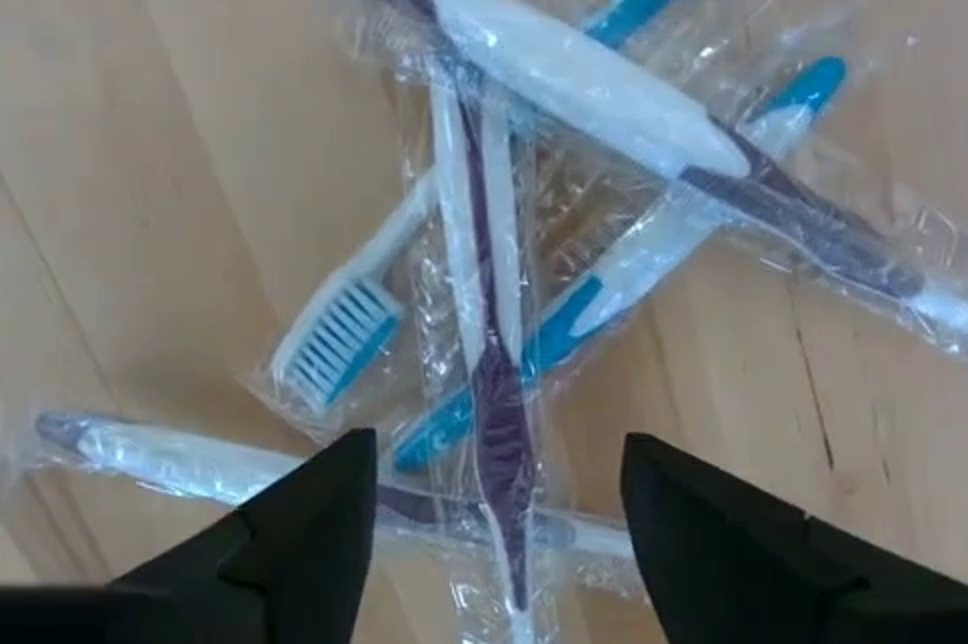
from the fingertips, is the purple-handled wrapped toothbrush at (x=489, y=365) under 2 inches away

yes

